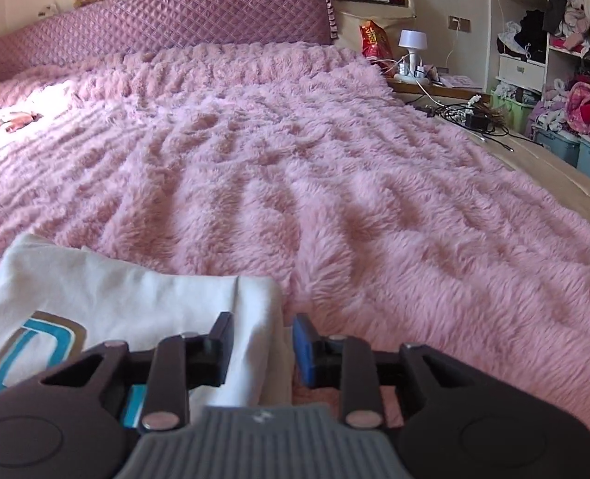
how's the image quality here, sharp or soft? a bit soft and grainy
Who's farther from the camera here, the pink bedspread at column 313, row 186 or the spot at pixel column 229, row 59? spot at pixel column 229, row 59
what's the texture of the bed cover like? It's fluffy and plush, with bumpy, ruffled tufts all over.
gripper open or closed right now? open, with a gap between the jaws
Find the real distance, not the image one, between the quilted purple headboard at column 156, row 23 and the white lamp at column 412, row 42. Use cm. Just the number. 121.3
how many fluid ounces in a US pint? 16 US fluid ounces
The spot at pixel column 217, row 162 from the pink bedspread at column 313, row 186, distance, in cm? Just the number. 16.9
